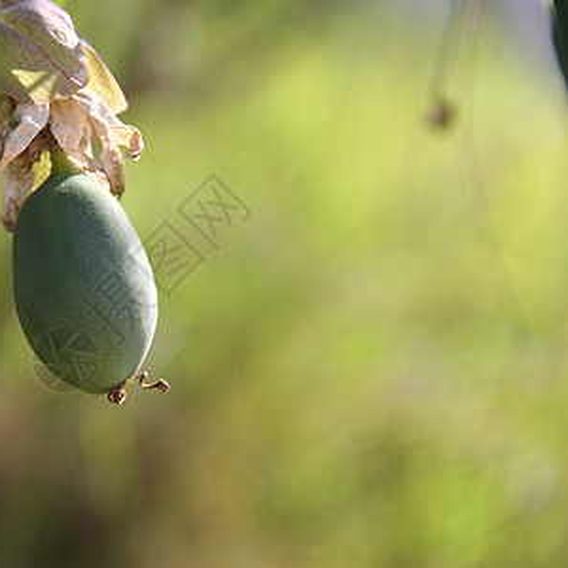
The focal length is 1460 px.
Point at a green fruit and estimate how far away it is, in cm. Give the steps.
Position in the image: (84, 283)
Opposite edges: (53, 152), (114, 402)
Size in pixels = √((114 − 53)² + (402 − 152)²) = 257 px
True size ≈ 5.4 cm
Distance from the camera = focal length × true size / size in pixels = 1460 × 5.4 / 257 = 30.7 cm
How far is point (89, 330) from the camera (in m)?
0.303
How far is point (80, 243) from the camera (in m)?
0.308
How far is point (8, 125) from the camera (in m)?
0.320
